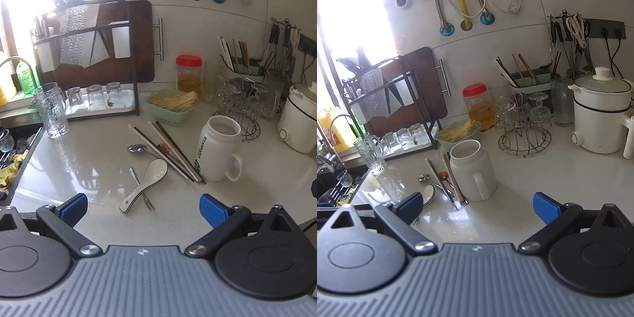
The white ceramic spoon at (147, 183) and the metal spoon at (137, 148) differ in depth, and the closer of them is the white ceramic spoon.
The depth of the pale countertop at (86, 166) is 423 mm.
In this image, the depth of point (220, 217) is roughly 107 mm.
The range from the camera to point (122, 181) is 395 mm.
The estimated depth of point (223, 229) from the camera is 75 mm.
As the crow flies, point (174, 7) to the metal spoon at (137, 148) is 500 mm.
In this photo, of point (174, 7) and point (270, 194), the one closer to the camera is point (270, 194).
